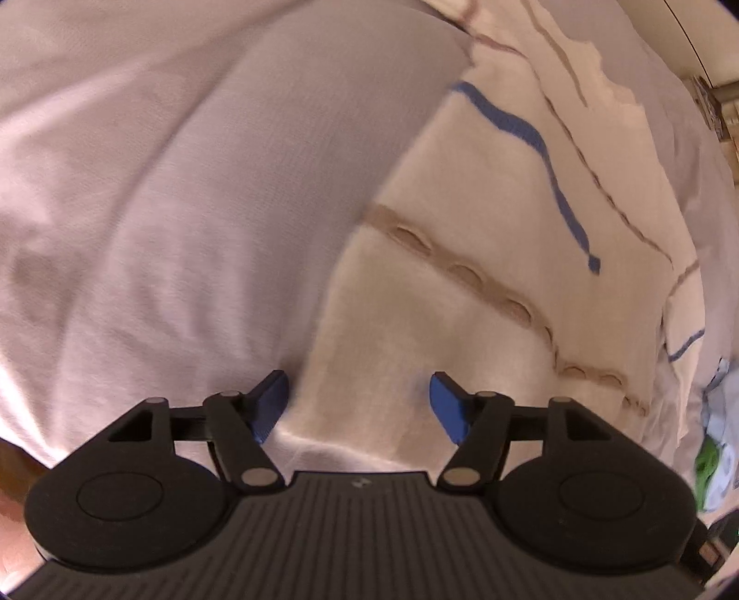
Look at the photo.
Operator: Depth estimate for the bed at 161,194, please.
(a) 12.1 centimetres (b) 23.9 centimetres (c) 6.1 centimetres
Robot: (a) 12.1 centimetres
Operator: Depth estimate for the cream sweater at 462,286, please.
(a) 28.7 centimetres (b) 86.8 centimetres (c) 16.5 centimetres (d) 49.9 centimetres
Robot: (c) 16.5 centimetres
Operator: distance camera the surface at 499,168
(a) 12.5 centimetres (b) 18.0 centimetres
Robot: (b) 18.0 centimetres
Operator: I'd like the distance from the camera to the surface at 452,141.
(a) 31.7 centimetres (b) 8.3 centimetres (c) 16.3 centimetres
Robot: (c) 16.3 centimetres
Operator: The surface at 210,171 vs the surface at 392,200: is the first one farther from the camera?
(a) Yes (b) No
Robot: (b) No
